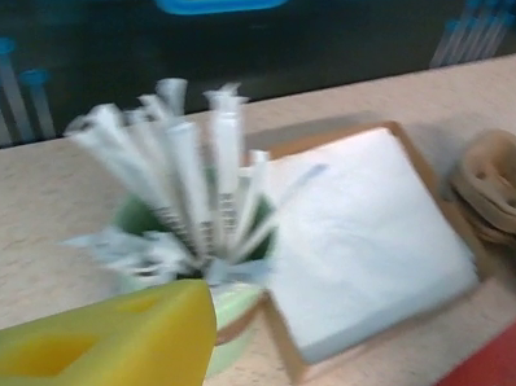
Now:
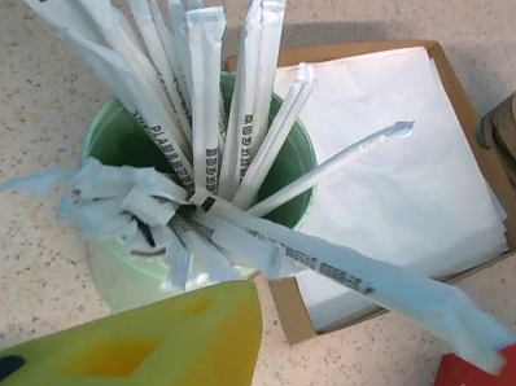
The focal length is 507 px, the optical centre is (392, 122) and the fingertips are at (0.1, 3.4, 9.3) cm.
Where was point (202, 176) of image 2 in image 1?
[203, 243]
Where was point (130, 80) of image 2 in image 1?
[141, 179]
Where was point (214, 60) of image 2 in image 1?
[193, 158]
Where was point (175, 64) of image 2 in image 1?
[171, 164]
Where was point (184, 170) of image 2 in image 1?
[191, 240]
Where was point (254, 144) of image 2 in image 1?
[236, 216]
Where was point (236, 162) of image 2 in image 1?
[223, 230]
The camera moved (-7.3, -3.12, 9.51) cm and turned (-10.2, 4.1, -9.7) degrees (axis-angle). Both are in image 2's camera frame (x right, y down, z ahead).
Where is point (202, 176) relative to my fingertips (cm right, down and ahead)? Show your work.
In image 1: (203, 243)
Lens distortion: small
Without the rotation = (203, 243) rotated by (10.2, -4.1, 9.7) degrees = (155, 117)
Shift in y = 117 - 176 = -59 px
Pixels from centre = 117 - 122 = -5 px
Depth = (focal length * move down - pixels from centre * move ahead) / shift = (507 * (-3.12) - (-5) * 9.51) / (-59) = (-1581.84 - (-47.55)) / (-59) = -1534.29 / (-59) = 26.0 cm
Right of the camera = (x - centre x) * depth / focal length = (202 - 392) * 26.0 / 507 = -9.7 cm
Down from the camera = (y - centre y) * depth / focal length = (176 - 122) * 26.0 / 507 = 2.8 cm
From the fingertips = (right, down, depth) - fingertips = (-9.7, 2.8, 26.0) - (0.1, 3.4, 9.3) = (-9.8, -0.6, 16.7) cm
Would the fingertips close on that exact spot? no
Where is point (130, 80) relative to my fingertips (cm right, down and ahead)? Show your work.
In image 1: (141, 179)
Lens distortion: small
Without the rotation = (141, 179) rotated by (10.2, -4.1, 9.7) degrees = (95, 41)
Shift in y = 41 - 80 = -39 px
Pixels from centre = 41 - 122 = -81 px
Depth = (focal length * move down - pixels from centre * move ahead) / shift = (507 * (-3.12) - (-81) * 9.51) / (-39) = (-1581.84 - (-770.31)) / (-39) = -811.53 / (-39) = 20.8 cm
Right of the camera: about -10.9 cm
Down from the camera: about -1.7 cm
From the fingertips = (right, down, depth) - fingertips = (-10.9, -1.7, 20.8) - (0.1, 3.4, 9.3) = (-11.0, -5.1, 11.5) cm
Would the fingertips close on that exact spot? no
